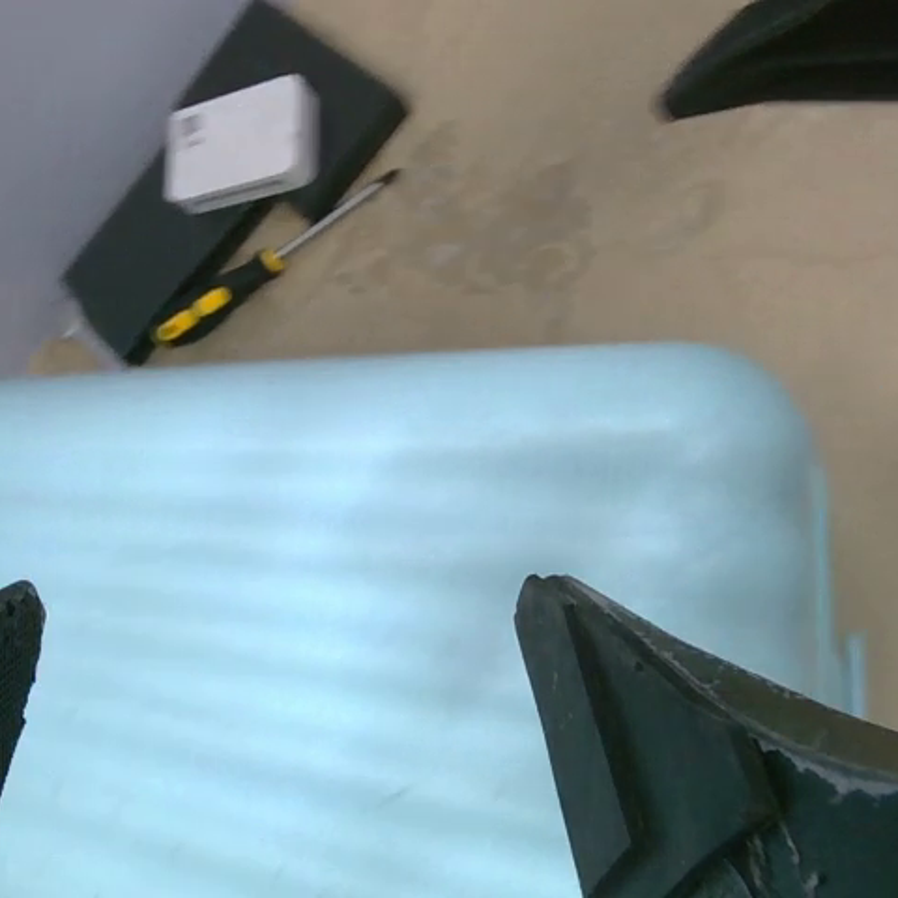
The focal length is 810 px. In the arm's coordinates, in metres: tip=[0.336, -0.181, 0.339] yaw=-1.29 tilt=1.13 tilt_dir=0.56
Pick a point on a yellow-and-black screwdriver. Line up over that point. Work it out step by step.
Yellow-and-black screwdriver: pixel (195, 318)
Where the gripper would land: (453, 601)
Offset right in the image ≈ -0.262 m
Offset up in the image ≈ 0.200 m
Image right, in the arm's axes = (cos(yaw), sin(yaw)) = (cos(-1.29), sin(-1.29)) = (0.277, -0.961)
Image up, in the arm's axes = (-sin(yaw), cos(yaw)) = (0.961, 0.277)
Move = offset right × image right + offset up × image up = -0.262 × (0.277, -0.961) + 0.200 × (0.961, 0.277) = (0.120, 0.307) m
Goal = tip + move = (0.336, -0.181) + (0.120, 0.307) = (0.456, 0.126) m
Distance to move = √(0.120² + 0.307²) = 0.330 m
Lined up to begin with (within 0.02 m)? 0.330 ≥ 0.02, so no
